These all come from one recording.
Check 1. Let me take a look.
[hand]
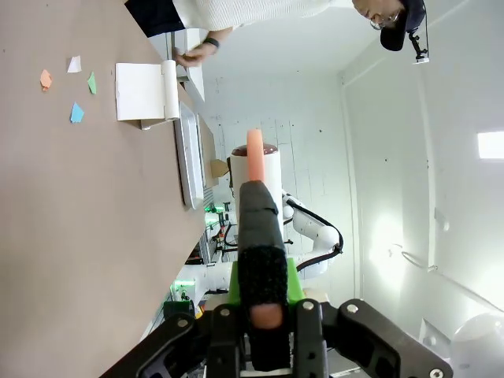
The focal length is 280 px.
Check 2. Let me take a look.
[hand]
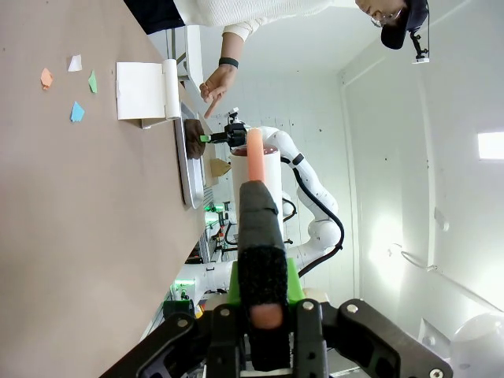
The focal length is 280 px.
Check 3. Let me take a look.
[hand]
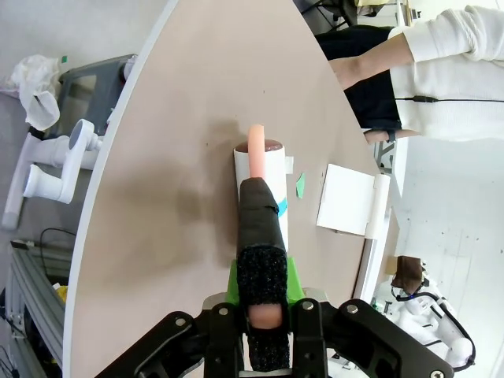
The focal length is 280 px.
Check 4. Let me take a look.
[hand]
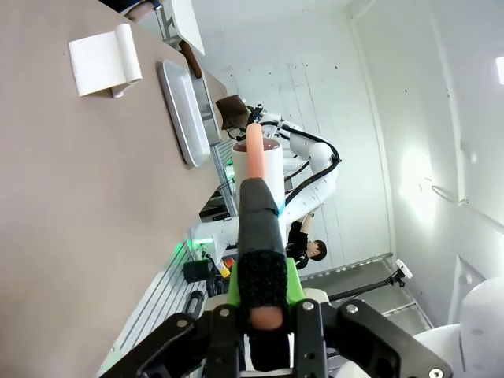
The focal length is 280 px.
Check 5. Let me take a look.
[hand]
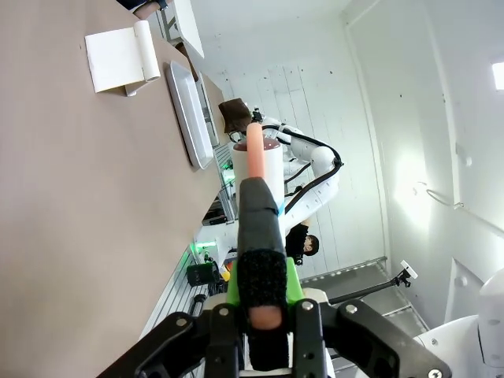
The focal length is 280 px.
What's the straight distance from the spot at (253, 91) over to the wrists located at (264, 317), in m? ~4.40 m.
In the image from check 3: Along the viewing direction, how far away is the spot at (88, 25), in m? ~0.83 m.
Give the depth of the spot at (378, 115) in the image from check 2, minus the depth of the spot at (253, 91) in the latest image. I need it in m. -0.96 m.
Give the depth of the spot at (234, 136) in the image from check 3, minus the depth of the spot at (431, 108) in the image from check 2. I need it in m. -1.87 m.
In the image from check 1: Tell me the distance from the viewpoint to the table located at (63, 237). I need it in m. ~0.25 m.
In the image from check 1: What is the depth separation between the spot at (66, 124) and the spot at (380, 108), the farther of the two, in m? ~2.81 m.
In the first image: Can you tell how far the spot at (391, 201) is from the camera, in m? ~3.13 m.
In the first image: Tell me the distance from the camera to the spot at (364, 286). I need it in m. ~4.08 m.
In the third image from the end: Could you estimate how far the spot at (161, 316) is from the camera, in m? ~0.21 m.
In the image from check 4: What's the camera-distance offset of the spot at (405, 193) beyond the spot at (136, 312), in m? ~2.83 m.
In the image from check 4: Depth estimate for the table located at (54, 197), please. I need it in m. ~0.30 m.
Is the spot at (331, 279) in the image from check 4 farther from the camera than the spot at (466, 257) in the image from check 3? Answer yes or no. Yes.
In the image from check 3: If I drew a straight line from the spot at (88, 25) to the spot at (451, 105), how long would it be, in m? ~1.26 m.
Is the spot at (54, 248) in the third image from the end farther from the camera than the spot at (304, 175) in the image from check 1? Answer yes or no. No.
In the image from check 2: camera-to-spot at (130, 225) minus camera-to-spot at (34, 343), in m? ~0.27 m.
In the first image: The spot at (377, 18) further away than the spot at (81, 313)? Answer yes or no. Yes.
